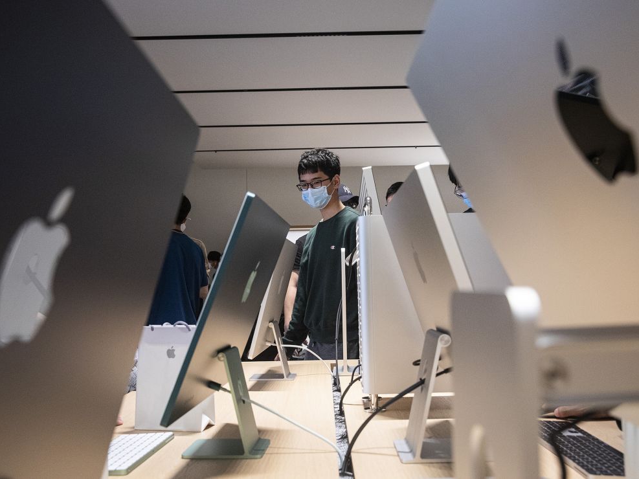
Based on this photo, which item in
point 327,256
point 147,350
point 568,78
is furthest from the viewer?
point 327,256

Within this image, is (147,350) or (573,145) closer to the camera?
(573,145)

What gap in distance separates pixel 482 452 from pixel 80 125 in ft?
1.24

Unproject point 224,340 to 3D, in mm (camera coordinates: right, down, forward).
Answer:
(-189, 203, 1032)

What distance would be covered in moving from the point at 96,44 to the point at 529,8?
1.02 ft

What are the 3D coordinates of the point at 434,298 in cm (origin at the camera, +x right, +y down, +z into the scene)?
(21, 11, 95)

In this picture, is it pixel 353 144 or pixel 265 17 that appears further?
pixel 353 144

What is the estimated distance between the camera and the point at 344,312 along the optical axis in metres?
1.64

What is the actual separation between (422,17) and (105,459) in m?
3.10

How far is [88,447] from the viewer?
1.66ft

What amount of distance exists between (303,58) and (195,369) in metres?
3.07

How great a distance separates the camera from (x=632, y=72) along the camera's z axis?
316mm

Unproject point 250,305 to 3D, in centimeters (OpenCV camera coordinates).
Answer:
(-16, 16, 122)

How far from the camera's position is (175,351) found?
1143 mm

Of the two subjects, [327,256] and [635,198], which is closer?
[635,198]

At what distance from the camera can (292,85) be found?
399 centimetres

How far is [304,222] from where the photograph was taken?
20.9ft

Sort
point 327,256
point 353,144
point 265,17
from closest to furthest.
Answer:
point 327,256 → point 265,17 → point 353,144

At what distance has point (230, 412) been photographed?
1.33 m

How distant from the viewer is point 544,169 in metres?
0.42

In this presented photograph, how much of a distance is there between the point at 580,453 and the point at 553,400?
69cm

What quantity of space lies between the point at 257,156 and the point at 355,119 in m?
1.62

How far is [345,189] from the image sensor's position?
354 cm
